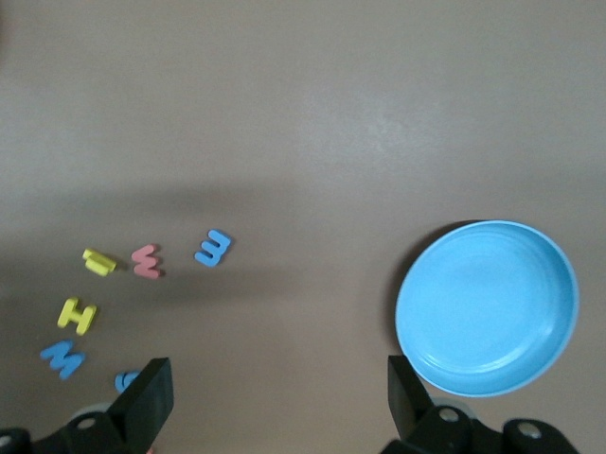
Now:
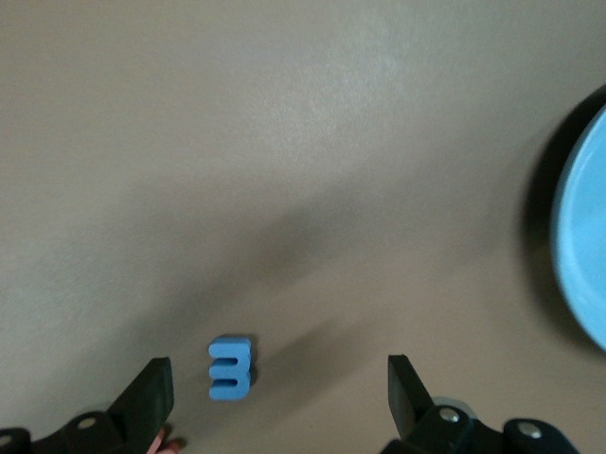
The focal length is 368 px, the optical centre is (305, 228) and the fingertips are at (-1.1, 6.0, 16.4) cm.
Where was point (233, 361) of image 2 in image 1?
[217, 245]
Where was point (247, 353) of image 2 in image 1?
[227, 245]
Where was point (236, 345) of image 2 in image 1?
[224, 237]
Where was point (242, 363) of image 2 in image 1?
[221, 249]
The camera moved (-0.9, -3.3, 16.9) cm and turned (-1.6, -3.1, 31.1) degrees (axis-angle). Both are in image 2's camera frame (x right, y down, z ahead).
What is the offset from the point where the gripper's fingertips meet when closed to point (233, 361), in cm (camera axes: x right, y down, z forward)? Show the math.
In image 1: (217, 245)
Lens distortion: small
With the camera's turn undone = (217, 245) rotated by (1.6, 3.1, -31.1) degrees = (255, 272)
Parallax in y = 272 - 361 = -89 px
Pixels from centre = 272 - 228 = 44 px
Depth = (focal length * move down - pixels from centre * move ahead) / parallax = (368 * (-3.3) - 44 * 16.9) / (-89) = (-1214.4 - 743.6) / (-89) = -1958 / (-89) = 22.0 cm
Right of the camera = (x - centre x) * depth / focal length = (233 - 305) * 22.0 / 368 = -4.3 cm
Down from the camera = (y - centre y) * depth / focal length = (361 - 228) * 22.0 / 368 = 8.0 cm
From the fingertips = (right, down, depth) - fingertips = (-4.3, 8.0, 22.0) - (-1.1, 6.0, 16.4) = (-3.2, 2.0, 5.6) cm
If I closed now, would that point be between the fingertips? no
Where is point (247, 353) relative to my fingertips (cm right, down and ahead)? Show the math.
In image 1: (227, 245)
Lens distortion: small
With the camera's turn undone = (227, 245) rotated by (1.6, 3.1, -31.1) degrees = (264, 267)
Parallax in y = 267 - 353 = -86 px
Pixels from centre = 267 - 228 = 39 px
Depth = (focal length * move down - pixels from centre * move ahead) / parallax = (368 * (-3.3) - 39 * 16.9) / (-86) = (-1214.4 - 659.1) / (-86) = -1873.5 / (-86) = 21.8 cm
Right of the camera = (x - centre x) * depth / focal length = (247 - 305) * 21.8 / 368 = -3.4 cm
Down from the camera = (y - centre y) * depth / focal length = (353 - 228) * 21.8 / 368 = 7.4 cm
From the fingertips = (right, down, depth) - fingertips = (-3.4, 7.4, 21.8) - (-1.1, 6.0, 16.4) = (-2.3, 1.4, 5.4) cm
If I closed now, would that point be between the fingertips? no
